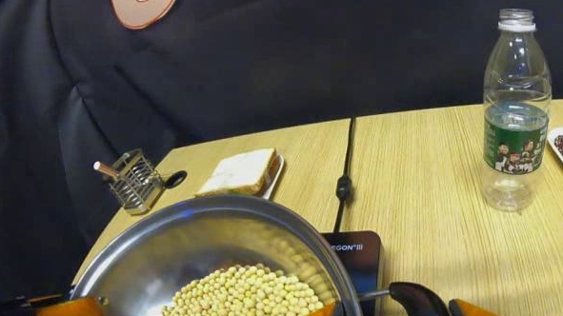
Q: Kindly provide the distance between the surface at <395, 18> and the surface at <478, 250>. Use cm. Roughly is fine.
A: approx. 44 centimeters
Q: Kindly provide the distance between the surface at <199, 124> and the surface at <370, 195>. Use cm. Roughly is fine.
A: approx. 54 centimeters
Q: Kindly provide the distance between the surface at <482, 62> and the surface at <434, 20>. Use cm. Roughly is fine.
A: approx. 13 centimeters
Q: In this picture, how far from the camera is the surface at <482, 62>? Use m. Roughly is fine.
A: approx. 0.44 meters
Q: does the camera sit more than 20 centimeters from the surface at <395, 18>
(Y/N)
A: Y
